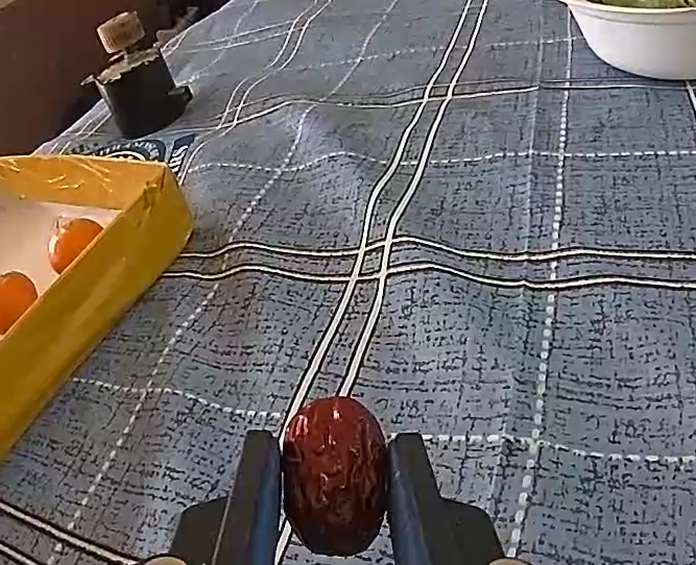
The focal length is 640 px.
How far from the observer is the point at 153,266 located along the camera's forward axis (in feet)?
1.024

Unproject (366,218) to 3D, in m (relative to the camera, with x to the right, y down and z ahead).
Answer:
(0.009, -0.029, 0.294)

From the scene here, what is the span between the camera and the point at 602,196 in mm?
259

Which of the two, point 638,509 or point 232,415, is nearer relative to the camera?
point 638,509

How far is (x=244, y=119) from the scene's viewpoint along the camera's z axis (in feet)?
1.418

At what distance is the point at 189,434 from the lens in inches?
9.01

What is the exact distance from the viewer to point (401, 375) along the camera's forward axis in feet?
0.732

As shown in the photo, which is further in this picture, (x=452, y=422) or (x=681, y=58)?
(x=681, y=58)

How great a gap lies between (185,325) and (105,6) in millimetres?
1489

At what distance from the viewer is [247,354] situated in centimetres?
25.2

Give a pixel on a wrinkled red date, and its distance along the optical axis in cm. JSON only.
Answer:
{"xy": [334, 476], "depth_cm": 11.3}

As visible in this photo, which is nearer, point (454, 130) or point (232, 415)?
point (232, 415)

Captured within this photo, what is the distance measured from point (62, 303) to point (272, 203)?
12.0 cm

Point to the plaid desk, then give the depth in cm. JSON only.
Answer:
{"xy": [649, 318], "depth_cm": 20.4}

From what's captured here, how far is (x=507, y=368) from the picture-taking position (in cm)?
20.7

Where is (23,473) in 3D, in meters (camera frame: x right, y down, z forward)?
(-0.136, 0.081, 0.236)

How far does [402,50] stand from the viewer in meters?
0.452

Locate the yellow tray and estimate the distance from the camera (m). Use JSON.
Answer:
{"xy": [44, 339], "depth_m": 0.258}

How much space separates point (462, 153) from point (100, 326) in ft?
0.644

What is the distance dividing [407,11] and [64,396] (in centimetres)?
41.5
